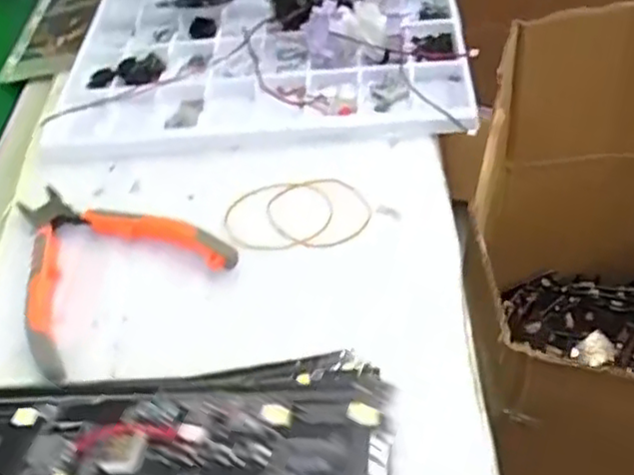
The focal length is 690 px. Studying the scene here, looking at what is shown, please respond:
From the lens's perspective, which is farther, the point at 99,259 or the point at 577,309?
the point at 577,309

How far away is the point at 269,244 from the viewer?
0.430 meters

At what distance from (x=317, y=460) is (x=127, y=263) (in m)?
0.275

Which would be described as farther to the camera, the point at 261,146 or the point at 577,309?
the point at 577,309

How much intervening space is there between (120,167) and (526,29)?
1.502 ft

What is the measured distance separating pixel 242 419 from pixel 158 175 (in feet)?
1.040

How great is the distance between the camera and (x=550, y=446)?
52.1 cm

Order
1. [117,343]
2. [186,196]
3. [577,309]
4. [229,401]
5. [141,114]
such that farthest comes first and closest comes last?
[577,309] > [141,114] > [186,196] > [117,343] > [229,401]

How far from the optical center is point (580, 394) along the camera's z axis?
0.452m

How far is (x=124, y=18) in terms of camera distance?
633mm

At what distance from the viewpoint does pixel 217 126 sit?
50.7 cm

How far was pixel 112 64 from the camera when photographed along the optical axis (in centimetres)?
56.4

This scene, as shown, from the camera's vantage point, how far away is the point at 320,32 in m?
0.538

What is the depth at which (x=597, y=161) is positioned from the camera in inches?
34.94

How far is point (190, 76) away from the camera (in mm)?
550

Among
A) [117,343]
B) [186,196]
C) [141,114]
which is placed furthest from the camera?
[141,114]

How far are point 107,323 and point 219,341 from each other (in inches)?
2.60

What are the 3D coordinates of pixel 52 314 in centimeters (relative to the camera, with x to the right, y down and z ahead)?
(-15.4, 4.5, 40.3)

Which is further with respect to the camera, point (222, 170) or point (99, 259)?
point (222, 170)

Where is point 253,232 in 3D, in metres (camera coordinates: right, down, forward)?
(-0.040, -0.003, 0.436)

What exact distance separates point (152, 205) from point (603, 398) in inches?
12.75

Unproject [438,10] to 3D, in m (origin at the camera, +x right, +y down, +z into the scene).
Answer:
(0.104, -0.194, 0.585)

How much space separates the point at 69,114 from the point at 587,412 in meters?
0.436
